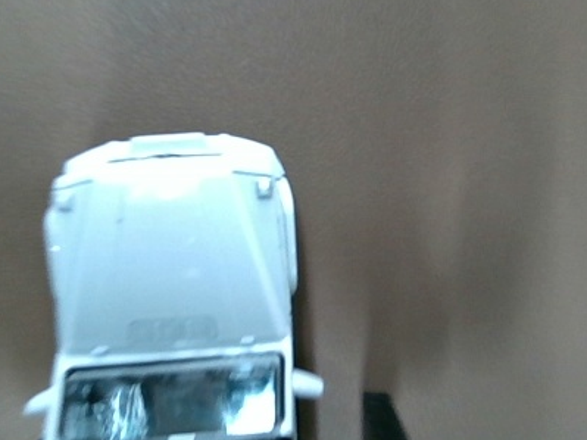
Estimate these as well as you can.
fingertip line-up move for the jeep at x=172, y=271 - 0.9 centimetres left and 5.3 centimetres up
